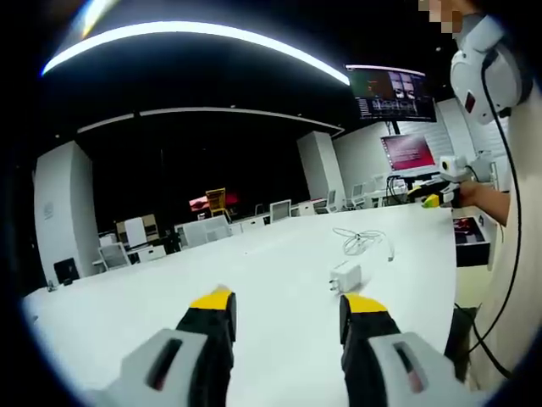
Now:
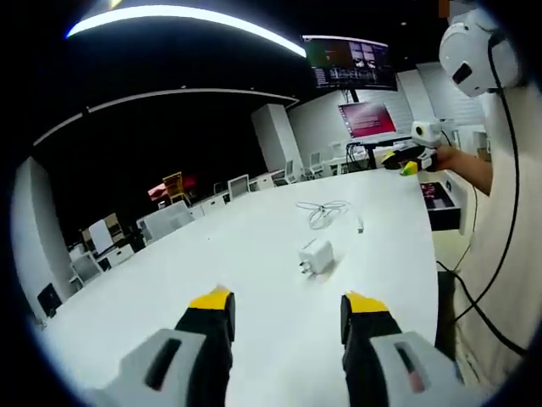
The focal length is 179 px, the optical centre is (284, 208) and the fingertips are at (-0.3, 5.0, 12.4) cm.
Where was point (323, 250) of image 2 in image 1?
[352, 271]
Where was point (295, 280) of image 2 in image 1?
[322, 298]
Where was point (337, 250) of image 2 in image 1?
[365, 274]
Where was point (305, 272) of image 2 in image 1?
[333, 290]
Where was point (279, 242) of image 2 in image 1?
[313, 263]
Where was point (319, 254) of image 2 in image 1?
[348, 275]
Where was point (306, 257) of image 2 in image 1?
[337, 276]
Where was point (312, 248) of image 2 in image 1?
[342, 268]
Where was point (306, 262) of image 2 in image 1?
[335, 280]
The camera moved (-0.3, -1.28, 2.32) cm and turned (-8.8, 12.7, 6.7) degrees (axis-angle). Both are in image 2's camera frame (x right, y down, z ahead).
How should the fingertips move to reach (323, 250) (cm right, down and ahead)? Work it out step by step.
Same point in image 1: (352, 271)
Lens distortion: too large to triangulate
Depth by eye ≈ 24.1 cm
Right of the camera ≈ 5.4 cm
Down from the camera ≈ 5.8 cm
From the fingertips = (right, down, depth) − fingertips = (5.4, 5.8, 24.1) − (-0.3, 5.0, 12.4) = (5.7, 0.8, 11.7) cm
Would closing now pinch that exact spot? no
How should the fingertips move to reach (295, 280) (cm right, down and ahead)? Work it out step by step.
Same point in image 1: (322, 298)
Lens distortion: too large to triangulate
Depth by eye ≈ 24.4 cm
Right of the camera ≈ 1.7 cm
Down from the camera ≈ 10.3 cm
From the fingertips = (right, down, depth) − fingertips = (1.7, 10.3, 24.4) − (-0.3, 5.0, 12.4) = (2.0, 5.3, 12.0) cm
Would closing now pinch that exact spot? no
